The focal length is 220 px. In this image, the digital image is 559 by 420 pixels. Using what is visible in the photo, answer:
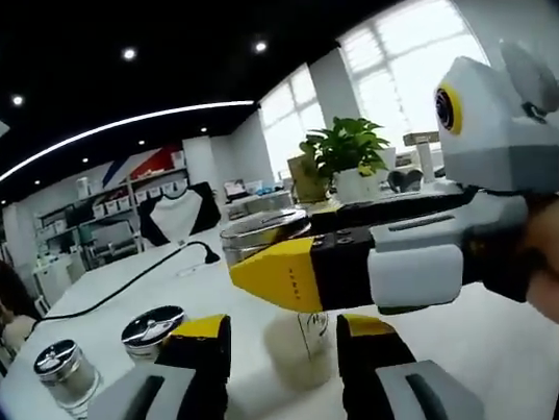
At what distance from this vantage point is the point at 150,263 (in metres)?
0.622

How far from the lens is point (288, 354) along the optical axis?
0.112 meters

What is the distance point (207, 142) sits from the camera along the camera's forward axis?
16.763ft

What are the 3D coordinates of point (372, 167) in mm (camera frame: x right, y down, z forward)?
(387, -183, 851)

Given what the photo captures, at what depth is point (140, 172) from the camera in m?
4.356

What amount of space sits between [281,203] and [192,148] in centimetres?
525.8

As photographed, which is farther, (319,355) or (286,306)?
(319,355)

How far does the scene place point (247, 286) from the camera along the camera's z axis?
93 mm

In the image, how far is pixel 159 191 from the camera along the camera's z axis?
4.395 metres

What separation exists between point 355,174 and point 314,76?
267.6cm

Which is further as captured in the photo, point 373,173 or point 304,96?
point 304,96

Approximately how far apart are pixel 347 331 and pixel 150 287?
1.476ft

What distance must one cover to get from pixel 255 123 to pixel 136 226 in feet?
11.315

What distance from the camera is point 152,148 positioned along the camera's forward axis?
4.526m

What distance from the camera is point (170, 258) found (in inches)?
24.01

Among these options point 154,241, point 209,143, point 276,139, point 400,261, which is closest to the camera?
point 400,261

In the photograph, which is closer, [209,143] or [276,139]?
[276,139]

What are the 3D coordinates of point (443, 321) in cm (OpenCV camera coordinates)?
(14.2, 9.5, 13.1)

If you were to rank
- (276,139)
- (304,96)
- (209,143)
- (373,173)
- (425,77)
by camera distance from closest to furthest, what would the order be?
(373,173)
(425,77)
(304,96)
(276,139)
(209,143)

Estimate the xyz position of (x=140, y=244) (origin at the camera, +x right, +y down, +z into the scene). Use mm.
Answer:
(-1896, 442, 2508)

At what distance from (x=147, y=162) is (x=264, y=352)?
17.948 ft

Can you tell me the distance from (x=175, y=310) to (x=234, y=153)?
571.6cm

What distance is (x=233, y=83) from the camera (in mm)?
3556
